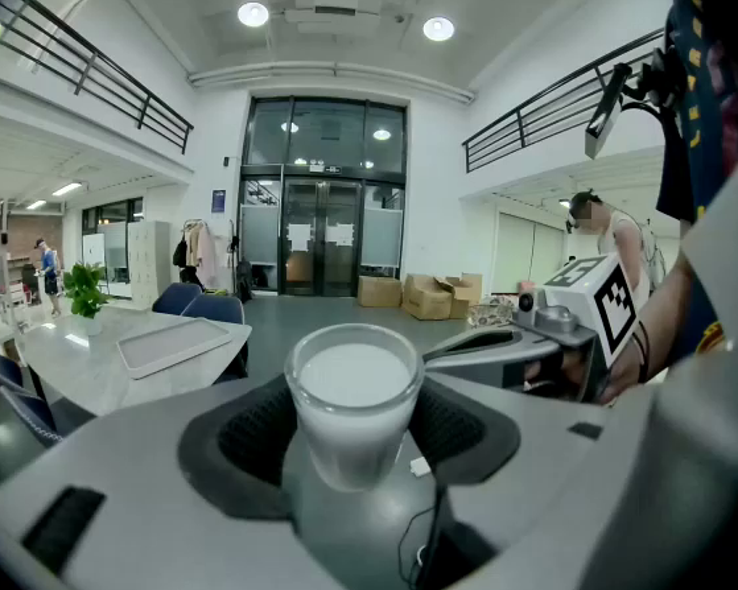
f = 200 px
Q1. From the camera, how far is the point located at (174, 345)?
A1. 1.7 ft

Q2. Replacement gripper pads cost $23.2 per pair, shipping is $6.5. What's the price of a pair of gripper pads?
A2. $23.2 per pair

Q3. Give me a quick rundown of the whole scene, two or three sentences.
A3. A gripper holds a glass of white liquid in the foreground of a bright, high-ceilinged room. To the left is a white table with a tray, a potted plant and dark blue chairs, and at the back are glass doors with cardboard boxes beside them. A few people are around, including one close by on the right and one in the distance on the left.

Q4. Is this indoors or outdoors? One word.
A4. Indoors

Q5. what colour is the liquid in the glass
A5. White

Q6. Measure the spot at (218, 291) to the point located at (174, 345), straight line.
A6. 11.2 ft

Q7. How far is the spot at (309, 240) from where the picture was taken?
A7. 12.8 ft

